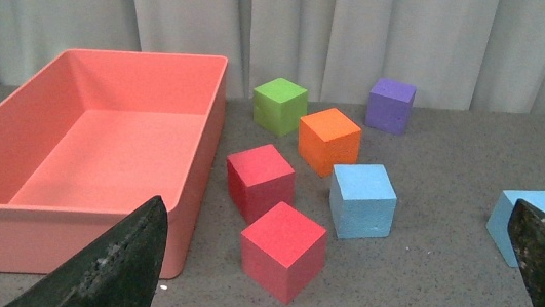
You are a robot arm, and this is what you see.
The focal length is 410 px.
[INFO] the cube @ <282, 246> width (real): 8 cm
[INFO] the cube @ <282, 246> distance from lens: 38 cm
